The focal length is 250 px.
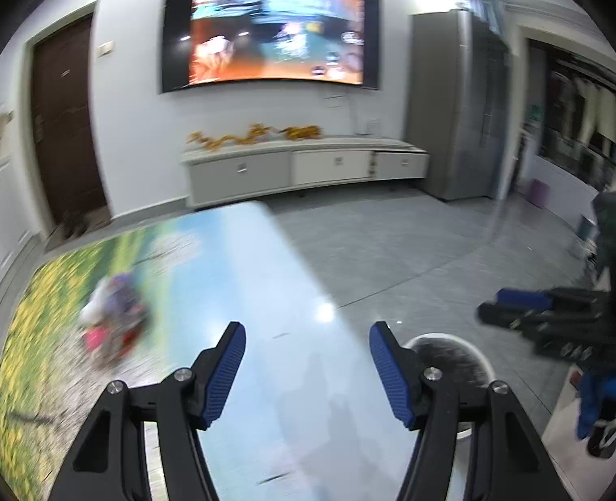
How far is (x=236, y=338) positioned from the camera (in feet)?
0.340

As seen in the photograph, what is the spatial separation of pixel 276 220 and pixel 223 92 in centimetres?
89.1

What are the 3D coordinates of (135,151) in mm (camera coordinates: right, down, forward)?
(-1078, -634, 1186)

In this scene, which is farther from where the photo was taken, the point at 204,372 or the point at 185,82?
the point at 185,82

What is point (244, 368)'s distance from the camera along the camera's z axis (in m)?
0.212

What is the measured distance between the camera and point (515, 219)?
175.7 centimetres

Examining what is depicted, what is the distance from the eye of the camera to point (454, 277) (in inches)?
40.98

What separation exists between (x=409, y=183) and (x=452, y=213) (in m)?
0.563

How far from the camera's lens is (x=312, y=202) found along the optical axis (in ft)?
5.394

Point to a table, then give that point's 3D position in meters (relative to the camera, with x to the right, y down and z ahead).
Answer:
(271, 392), at (-0.033, 0.126, 0.194)

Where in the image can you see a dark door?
(65, 122)

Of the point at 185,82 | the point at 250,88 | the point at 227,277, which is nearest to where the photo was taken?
the point at 227,277

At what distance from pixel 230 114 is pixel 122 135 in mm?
718

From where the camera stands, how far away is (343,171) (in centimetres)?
161.7

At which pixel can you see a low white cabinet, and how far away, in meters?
(303,170), 1.489 meters

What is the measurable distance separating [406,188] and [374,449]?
2.149 metres

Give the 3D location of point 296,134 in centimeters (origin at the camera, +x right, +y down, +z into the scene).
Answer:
(-7.5, -75.0, 147.6)

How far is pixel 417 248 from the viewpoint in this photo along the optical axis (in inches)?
48.57

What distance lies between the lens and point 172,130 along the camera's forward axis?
123.5 centimetres

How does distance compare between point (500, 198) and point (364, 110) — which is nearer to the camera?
point (364, 110)

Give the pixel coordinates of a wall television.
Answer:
(271, 37)
